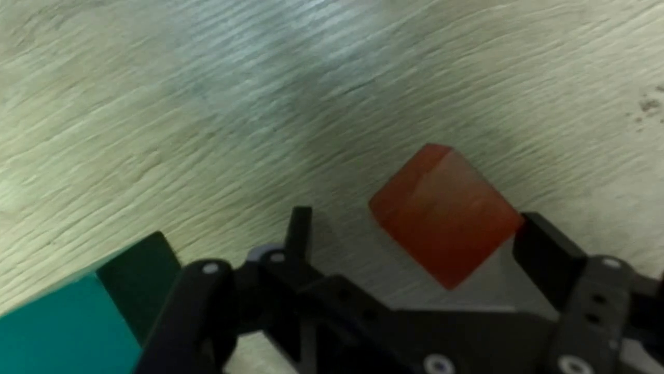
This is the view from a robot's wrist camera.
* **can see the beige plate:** No.
